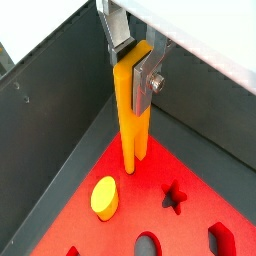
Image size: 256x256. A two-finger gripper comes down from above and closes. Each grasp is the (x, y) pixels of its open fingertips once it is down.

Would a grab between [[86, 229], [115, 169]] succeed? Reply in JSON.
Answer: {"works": true}

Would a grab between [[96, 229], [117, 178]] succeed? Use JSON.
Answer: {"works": true}

